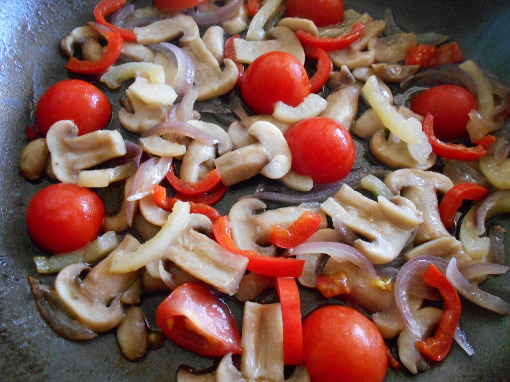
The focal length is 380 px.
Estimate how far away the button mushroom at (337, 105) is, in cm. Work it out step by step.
Edges: (353, 85), (336, 122)
Real span ≈ 2.1 cm
Span in pixels = √((353 - 336)² + (122 - 85)²) = 41 px
Distance from the camera = focal length × real span / span in pixels = 380 × 2.1 / 41 = 19.5 cm
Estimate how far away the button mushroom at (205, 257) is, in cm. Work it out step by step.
Edges: (173, 241), (241, 279)
Real span ≈ 3.3 cm
Span in pixels = √((241 - 173)² + (279 - 241)²) = 78 px
Distance from the camera = focal length × real span / span in pixels = 380 × 3.3 / 78 = 16.1 cm
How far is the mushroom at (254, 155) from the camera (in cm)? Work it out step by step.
Edges: (214, 160), (291, 160)
Real span ≈ 3.6 cm
Span in pixels = 291 - 214 = 77 px
Distance from the camera = focal length × real span / span in pixels = 380 × 3.6 / 77 = 17.8 cm
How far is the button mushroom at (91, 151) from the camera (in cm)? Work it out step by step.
Edges: (49, 151), (126, 151)
Real span ≈ 3.6 cm
Span in pixels = 126 - 49 = 77 px
Distance from the camera = focal length × real span / span in pixels = 380 × 3.6 / 77 = 17.8 cm
